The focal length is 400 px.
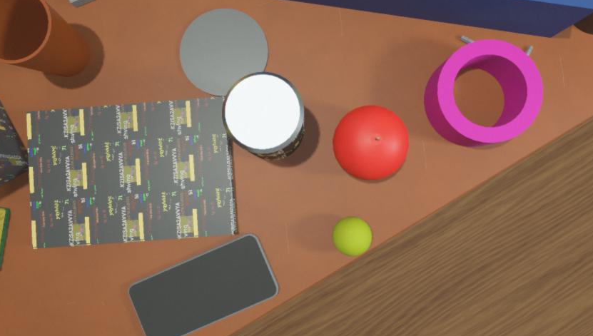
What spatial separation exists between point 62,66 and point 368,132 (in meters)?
0.335

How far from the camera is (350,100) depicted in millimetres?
465

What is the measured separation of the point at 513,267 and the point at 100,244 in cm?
106.7

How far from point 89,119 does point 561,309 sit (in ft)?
4.082

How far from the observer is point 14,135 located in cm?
46.4

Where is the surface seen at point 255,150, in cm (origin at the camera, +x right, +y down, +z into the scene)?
(-3.6, -1.6, 35.7)

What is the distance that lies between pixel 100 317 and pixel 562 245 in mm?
1161

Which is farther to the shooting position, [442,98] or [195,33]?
[195,33]

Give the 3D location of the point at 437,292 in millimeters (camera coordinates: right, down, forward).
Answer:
(391, 346, 1114)

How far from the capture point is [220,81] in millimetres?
466

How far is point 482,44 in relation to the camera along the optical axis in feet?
1.367

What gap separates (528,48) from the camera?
0.460 m

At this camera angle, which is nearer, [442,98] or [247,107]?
[247,107]

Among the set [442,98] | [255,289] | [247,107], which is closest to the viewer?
[247,107]

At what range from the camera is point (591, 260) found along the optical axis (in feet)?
3.637

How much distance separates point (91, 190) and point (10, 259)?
0.134 meters

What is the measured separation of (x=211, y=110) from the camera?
44.7 cm

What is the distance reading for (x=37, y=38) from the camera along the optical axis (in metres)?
0.455

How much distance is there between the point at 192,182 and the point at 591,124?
1.167 meters

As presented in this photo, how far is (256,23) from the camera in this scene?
0.467 m

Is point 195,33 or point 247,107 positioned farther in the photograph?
point 195,33

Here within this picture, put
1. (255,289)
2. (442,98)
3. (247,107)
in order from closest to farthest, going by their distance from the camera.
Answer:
(247,107) < (442,98) < (255,289)

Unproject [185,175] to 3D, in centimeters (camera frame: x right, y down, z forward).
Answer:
(-12.3, 0.8, 44.5)
